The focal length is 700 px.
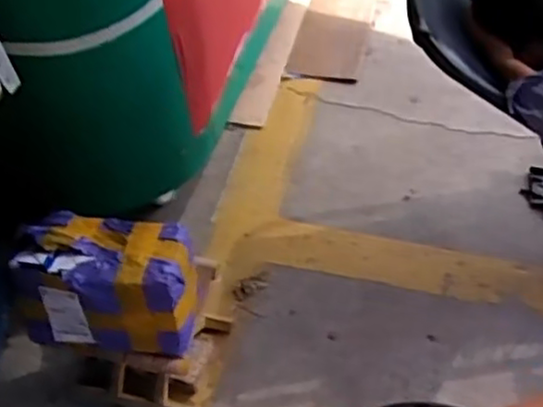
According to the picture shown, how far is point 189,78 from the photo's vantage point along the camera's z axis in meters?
1.43

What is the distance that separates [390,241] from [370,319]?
0.651ft

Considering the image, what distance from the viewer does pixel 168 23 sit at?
1324 mm

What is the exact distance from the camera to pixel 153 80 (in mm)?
1378

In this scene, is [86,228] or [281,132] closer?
[86,228]

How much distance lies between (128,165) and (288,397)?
583 mm

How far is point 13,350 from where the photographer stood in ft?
4.97

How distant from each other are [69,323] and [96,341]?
5.7 centimetres

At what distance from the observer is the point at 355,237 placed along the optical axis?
1.64 metres

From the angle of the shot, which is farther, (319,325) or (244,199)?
(244,199)

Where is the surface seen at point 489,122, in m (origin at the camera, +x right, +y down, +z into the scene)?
(0.570, -0.212, 1.824)

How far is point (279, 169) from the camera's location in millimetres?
1738

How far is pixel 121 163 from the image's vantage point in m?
1.48

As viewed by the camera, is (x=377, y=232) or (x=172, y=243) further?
(x=377, y=232)

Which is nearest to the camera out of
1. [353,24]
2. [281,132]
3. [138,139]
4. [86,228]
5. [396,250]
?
[86,228]

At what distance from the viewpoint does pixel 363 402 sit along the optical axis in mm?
1384

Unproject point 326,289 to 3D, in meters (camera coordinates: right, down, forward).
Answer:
(0.124, 0.196, 1.588)

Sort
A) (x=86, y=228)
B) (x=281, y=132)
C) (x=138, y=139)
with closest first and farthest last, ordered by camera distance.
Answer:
(x=86, y=228)
(x=138, y=139)
(x=281, y=132)

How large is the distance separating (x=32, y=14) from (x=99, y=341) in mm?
567

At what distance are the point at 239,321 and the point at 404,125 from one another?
720mm

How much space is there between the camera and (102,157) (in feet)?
4.74

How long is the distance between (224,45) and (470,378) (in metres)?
0.87

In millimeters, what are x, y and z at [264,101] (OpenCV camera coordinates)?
(-21, -287, 1972)
